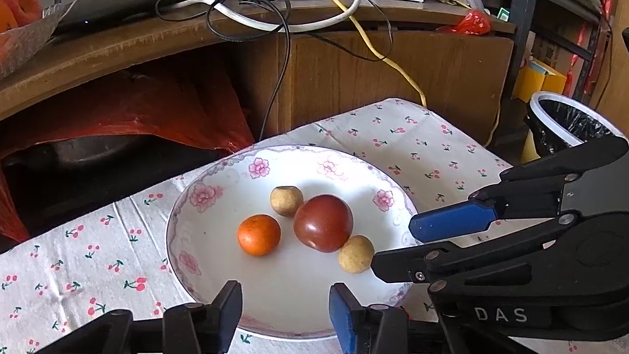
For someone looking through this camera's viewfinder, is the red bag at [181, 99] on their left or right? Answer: Left.
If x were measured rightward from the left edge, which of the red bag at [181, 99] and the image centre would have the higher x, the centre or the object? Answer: The centre.
